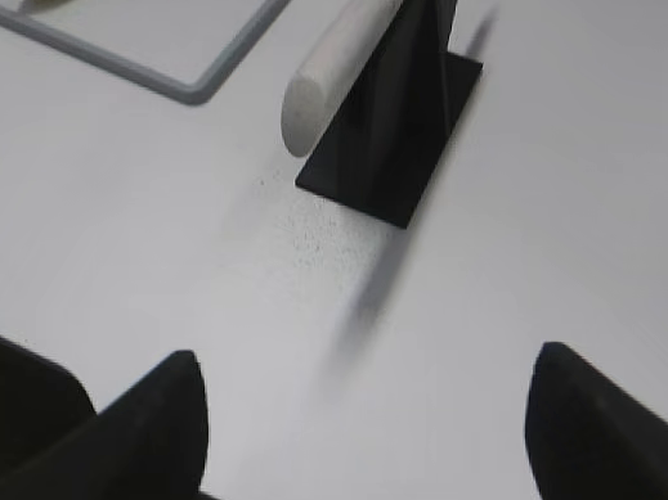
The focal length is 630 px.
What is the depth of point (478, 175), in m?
0.424
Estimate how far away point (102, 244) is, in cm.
37.8
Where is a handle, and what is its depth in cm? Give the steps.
Position in the image: (339, 70)
Opposite edges: (314, 44), (360, 72)
Apparent size = √((360 - 314)² + (72 - 44)²) = 54 px
True size ≈ 2.3 cm
Depth = focal length × true size / apparent size = 630 × 2.3 / 54 = 26.8 cm
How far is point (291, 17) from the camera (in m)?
0.486
